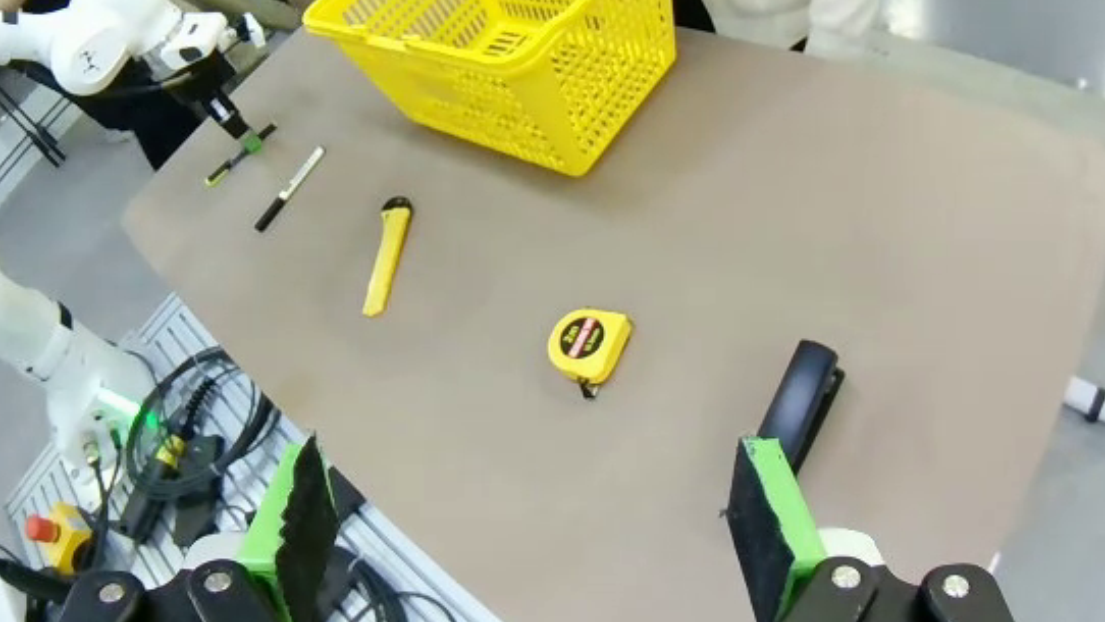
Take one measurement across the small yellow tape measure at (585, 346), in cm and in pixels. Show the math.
Real size ≈ 5.7 cm
Edges: (571, 375), (603, 311)
Apparent size = sqrt((603 - 571)^2 + (375 - 311)^2) = 72 px
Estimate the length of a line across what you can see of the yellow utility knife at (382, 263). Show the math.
Real size ≈ 13.6 cm
Edges: (368, 314), (401, 198)
Apparent size = sqrt((401 - 368)^2 + (314 - 198)^2) = 121 px
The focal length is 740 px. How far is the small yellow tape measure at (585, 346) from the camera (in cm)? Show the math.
Distance = focal length * real size / apparent size = 740 * 5.7 / 72 = 58.6 cm
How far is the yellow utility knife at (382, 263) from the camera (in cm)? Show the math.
Distance = focal length * real size / apparent size = 740 * 13.6 / 121 = 83.2 cm
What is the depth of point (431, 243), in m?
0.821
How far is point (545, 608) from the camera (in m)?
0.505
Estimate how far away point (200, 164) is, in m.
1.198
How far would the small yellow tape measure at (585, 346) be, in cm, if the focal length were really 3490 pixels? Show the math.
Distance = focal length * real size / apparent size = 3490 * 5.7 / 72 = 276.3 cm
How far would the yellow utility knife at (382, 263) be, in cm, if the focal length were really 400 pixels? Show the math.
Distance = focal length * real size / apparent size = 400 * 13.6 / 121 = 45.0 cm
